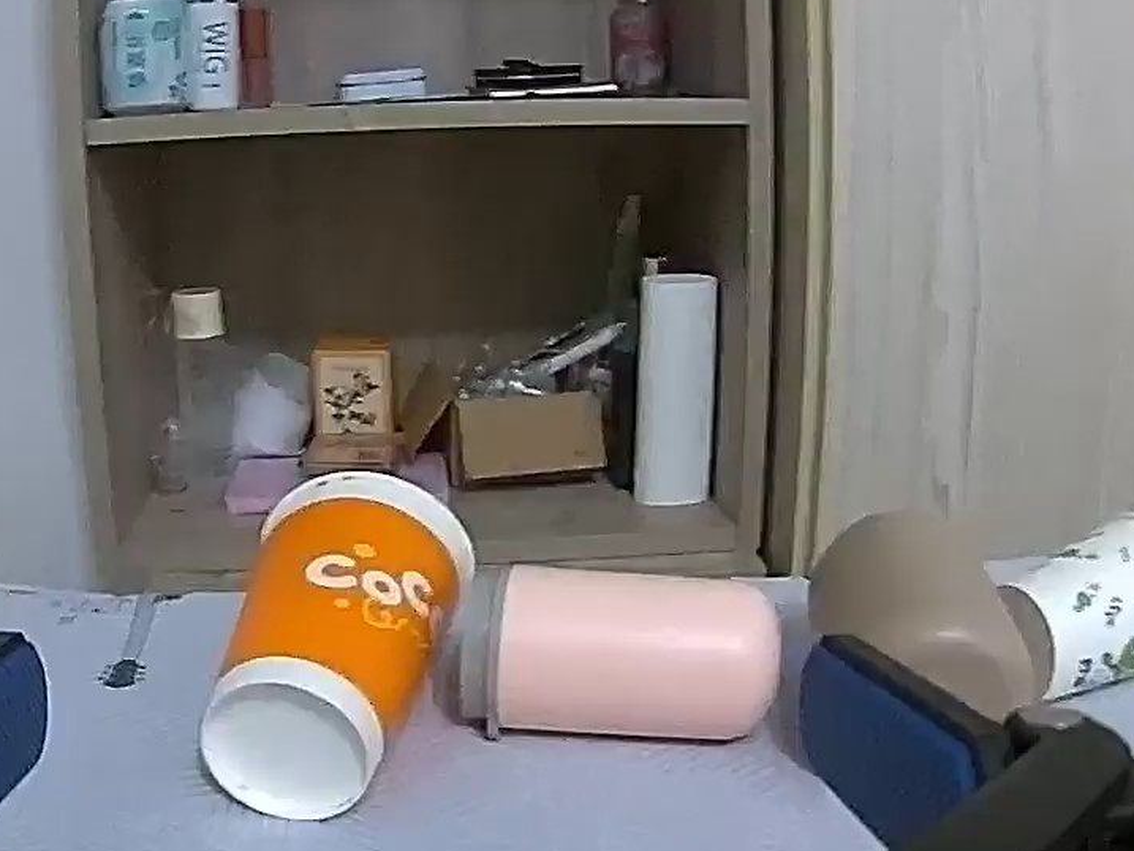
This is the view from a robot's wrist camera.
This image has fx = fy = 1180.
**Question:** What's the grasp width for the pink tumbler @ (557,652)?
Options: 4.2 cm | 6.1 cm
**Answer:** 6.1 cm

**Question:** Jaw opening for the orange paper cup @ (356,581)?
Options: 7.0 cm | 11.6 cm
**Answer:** 7.0 cm

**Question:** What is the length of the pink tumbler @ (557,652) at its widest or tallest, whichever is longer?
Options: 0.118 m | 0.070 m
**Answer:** 0.118 m

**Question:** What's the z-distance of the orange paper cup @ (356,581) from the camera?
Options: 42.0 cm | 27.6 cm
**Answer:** 42.0 cm

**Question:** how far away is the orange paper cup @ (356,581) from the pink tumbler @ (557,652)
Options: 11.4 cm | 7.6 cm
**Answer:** 7.6 cm

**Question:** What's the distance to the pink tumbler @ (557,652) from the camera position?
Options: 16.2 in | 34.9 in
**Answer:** 16.2 in

